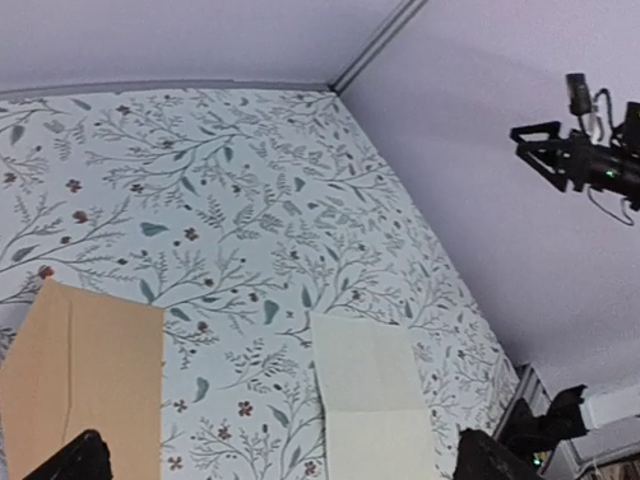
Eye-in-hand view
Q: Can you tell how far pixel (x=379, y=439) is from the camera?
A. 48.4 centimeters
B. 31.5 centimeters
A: A. 48.4 centimeters
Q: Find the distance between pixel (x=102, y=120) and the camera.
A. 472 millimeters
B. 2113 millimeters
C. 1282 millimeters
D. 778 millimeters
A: A. 472 millimeters
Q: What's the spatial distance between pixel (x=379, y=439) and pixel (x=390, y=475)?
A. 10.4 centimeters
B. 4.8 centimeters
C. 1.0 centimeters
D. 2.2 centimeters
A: B. 4.8 centimeters
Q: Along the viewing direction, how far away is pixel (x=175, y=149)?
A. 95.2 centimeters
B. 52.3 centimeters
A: B. 52.3 centimeters
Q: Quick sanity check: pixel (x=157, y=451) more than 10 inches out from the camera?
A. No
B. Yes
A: B. Yes
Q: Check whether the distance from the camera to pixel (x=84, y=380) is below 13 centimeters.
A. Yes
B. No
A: B. No
